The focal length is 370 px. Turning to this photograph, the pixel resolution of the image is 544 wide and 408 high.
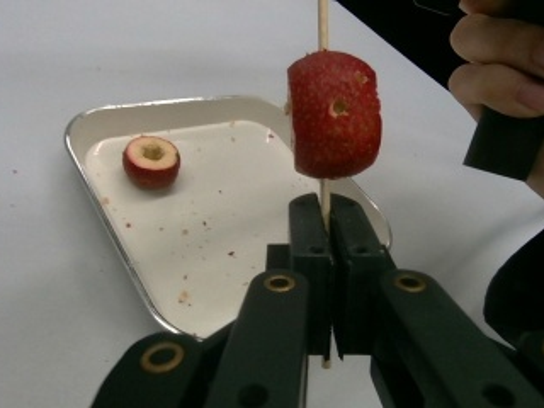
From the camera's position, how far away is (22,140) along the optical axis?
0.20 meters

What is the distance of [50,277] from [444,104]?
45.4 centimetres

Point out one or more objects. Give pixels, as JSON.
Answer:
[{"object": "thin wooden skewer", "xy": [323, 26]}]

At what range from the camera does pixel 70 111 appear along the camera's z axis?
22.6 cm

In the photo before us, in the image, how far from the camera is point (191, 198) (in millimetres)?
208

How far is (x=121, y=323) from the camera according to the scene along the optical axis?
0.504 ft

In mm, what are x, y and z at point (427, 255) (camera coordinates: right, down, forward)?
(106, 35, 248)

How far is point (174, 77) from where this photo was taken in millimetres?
288

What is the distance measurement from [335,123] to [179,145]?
0.17 m

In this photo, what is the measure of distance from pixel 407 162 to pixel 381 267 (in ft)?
0.89

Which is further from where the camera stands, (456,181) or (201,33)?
(201,33)

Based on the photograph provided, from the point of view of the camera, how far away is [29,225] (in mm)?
169

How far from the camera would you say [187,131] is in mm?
245

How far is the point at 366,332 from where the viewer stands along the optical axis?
77mm

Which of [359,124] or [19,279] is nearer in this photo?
[359,124]

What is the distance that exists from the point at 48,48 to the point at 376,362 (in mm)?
291

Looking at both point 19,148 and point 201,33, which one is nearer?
point 19,148

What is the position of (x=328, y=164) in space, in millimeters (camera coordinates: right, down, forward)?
(13, -9, 85)
